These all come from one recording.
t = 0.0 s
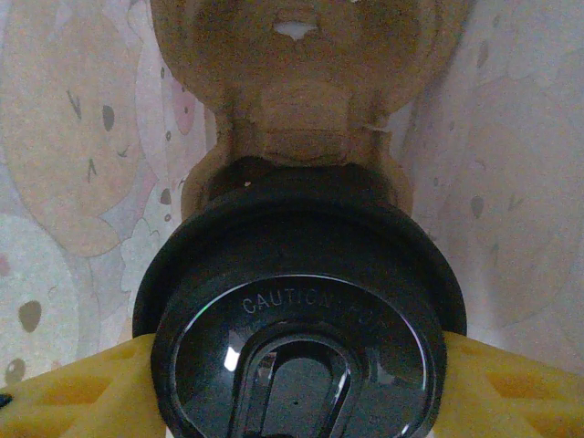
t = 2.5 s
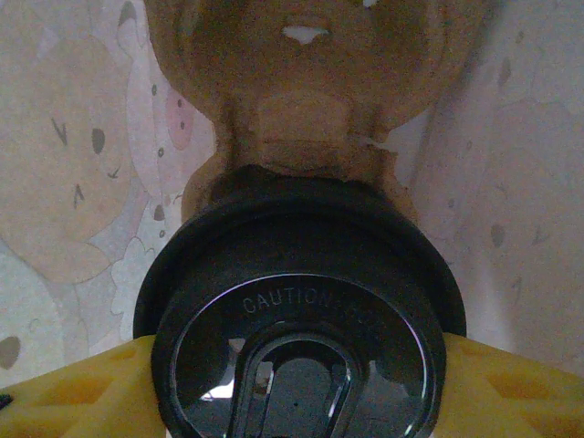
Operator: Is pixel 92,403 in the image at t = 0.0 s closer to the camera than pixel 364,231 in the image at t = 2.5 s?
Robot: yes
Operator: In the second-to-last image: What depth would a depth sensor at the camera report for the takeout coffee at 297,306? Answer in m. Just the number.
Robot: 0.069
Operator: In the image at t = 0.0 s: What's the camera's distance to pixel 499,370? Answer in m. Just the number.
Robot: 0.071
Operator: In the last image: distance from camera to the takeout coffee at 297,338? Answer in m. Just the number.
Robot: 0.071
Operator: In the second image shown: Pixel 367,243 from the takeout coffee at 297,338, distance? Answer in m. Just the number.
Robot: 0.026
